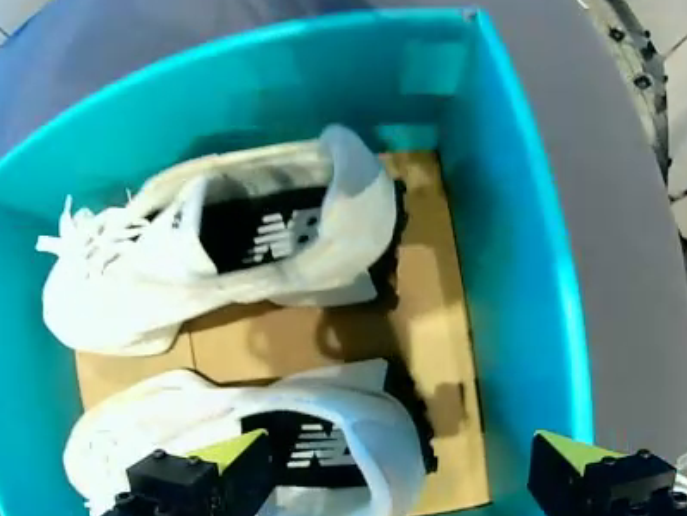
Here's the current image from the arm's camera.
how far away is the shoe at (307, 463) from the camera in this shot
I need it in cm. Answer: 19.5 cm.
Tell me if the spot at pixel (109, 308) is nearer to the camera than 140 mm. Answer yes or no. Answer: No.
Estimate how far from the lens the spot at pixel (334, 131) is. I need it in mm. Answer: 153 mm.
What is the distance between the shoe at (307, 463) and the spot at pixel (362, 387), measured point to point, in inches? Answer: 2.4 in.
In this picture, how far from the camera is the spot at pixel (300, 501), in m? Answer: 0.181 m.
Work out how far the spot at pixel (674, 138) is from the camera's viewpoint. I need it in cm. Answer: 88.9 cm.
